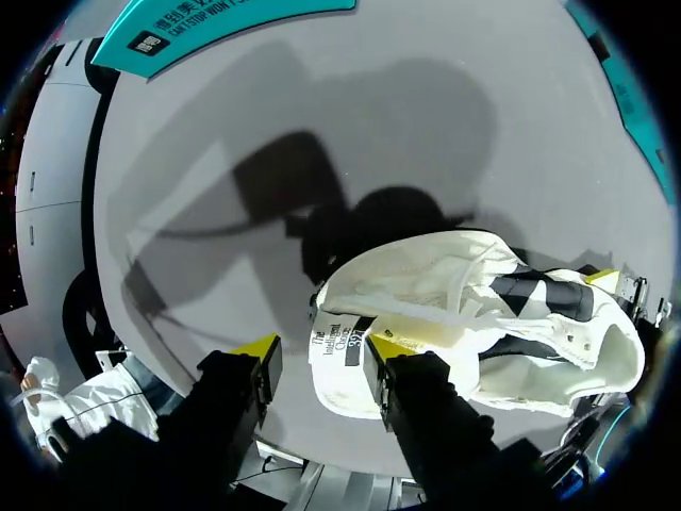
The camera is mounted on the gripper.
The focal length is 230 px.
Of pixel (389,146) and pixel (203,214), the one nearer the lens is pixel (389,146).
From pixel (203,214) to pixel (193,290) it is 0.095 m.
distance from pixel (371,309) to pixel (293,214) is roughly 0.102 m
Between pixel (293,214) and pixel (193,290), the greater distance from the camera belongs to pixel (193,290).
The 3D distance between pixel (263,240) and pixel (261,124) comes to 0.107 m.
The photo places pixel (261,124) at a depth of 0.171 m.
The camera's distance to pixel (371,309) comes out to 0.122 m.
Measured from the camera, pixel (263,240) is 0.192 m away.
